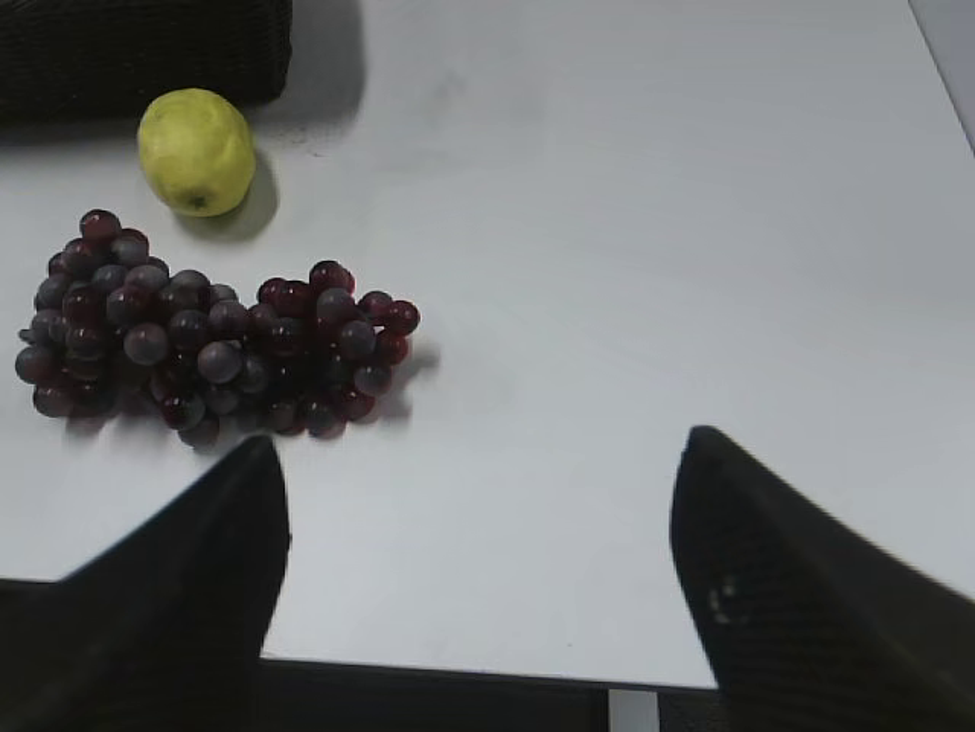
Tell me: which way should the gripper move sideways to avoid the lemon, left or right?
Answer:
right
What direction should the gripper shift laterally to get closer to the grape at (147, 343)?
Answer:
left
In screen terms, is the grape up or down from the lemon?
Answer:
down
